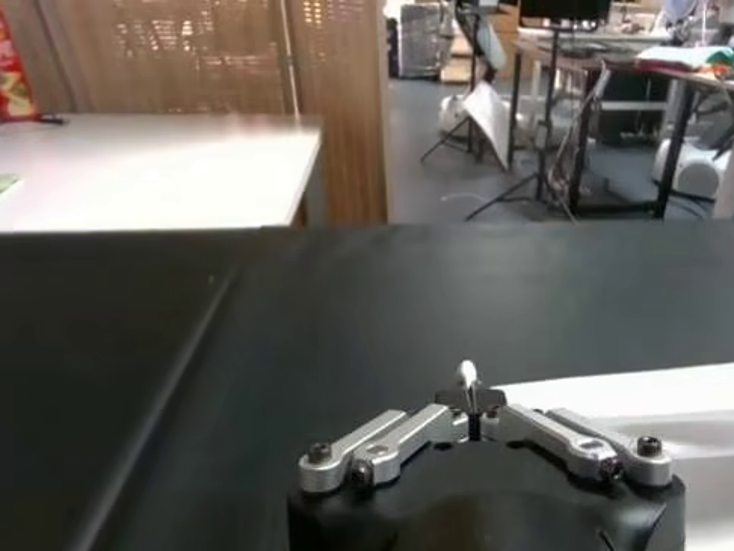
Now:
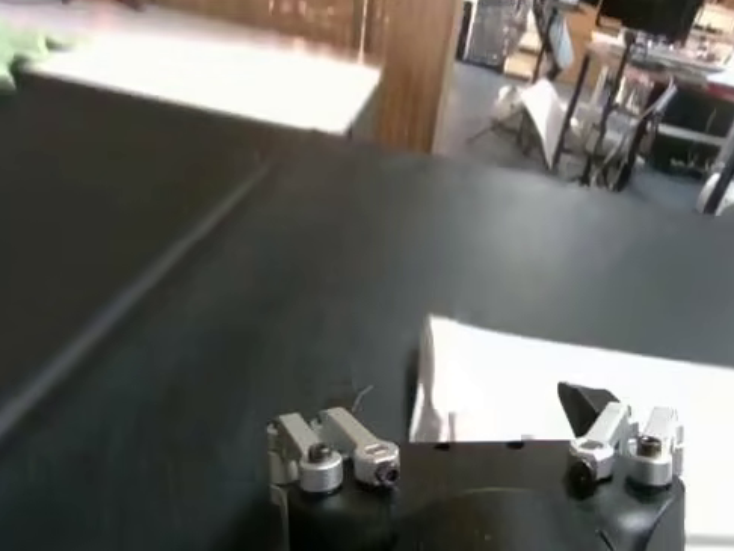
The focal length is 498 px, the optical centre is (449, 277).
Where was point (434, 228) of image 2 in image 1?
[403, 312]
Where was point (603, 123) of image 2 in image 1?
[547, 117]
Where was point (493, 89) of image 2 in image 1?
[434, 102]
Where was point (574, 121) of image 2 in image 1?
[520, 116]
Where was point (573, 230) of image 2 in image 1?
[538, 275]
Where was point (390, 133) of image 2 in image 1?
[342, 187]
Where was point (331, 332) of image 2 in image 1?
hidden
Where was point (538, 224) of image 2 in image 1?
[504, 278]
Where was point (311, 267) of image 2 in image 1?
[291, 394]
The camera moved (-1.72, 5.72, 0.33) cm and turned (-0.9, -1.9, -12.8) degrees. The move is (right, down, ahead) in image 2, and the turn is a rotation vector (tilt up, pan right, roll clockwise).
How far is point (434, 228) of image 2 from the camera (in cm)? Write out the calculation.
Match in image 1: (403, 312)
Lens distortion: small
With the camera's turn undone = (403, 312) rotated by (0.9, 1.9, 12.8) degrees = (414, 295)
Shift in y = 295 - 228 = 67 px
Pixels from centre = 295 - 277 = 18 px
Depth = (focal length · move down - pixels from centre · move ahead) / shift = (498 · 5.72 - 18 · 0.33) / 67 = (2848.56 - 5.94) / 67 = 2842.62 / 67 = 42.4 cm
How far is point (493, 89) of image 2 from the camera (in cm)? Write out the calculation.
Match in image 1: (434, 102)
Lens distortion: small
With the camera's turn undone = (434, 102) rotated by (0.9, 1.9, 12.8) degrees = (491, 96)
Shift in y = 96 - 89 = 7 px, too small to triangulate
Depth ≈ 487.4 cm
